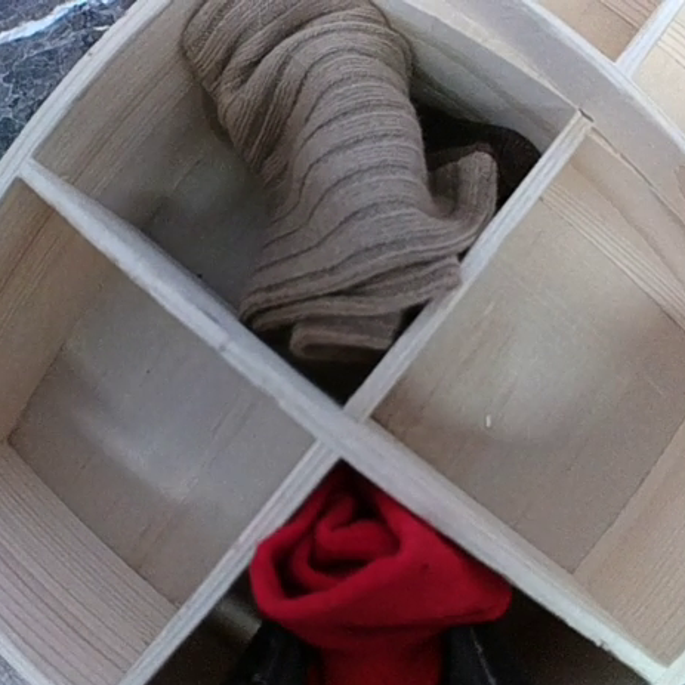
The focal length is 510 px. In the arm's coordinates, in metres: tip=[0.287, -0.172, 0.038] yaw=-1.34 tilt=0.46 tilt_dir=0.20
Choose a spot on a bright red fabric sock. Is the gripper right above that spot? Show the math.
Bright red fabric sock: pixel (354, 576)
Where the gripper would land: (374, 621)
Gap right in the image ≈ -0.003 m
Gap up in the image ≈ 0.021 m
Image right, in the arm's axes = (cos(yaw), sin(yaw)) = (cos(-1.34), sin(-1.34)) = (0.229, -0.973)
Image up, in the arm's axes = (-sin(yaw), cos(yaw)) = (0.973, 0.229)
Move = gap right × image right + gap up × image up = -0.003 × (0.229, -0.973) + 0.021 × (0.973, 0.229) = (0.020, 0.008) m
Target = tip + move = (0.287, -0.172) + (0.020, 0.008) = (0.307, -0.164) m
Distance to move = √(0.020² + 0.008²) = 0.022 m
Lined up (within 0.02 m)? 0.022 ≥ 0.02, so no
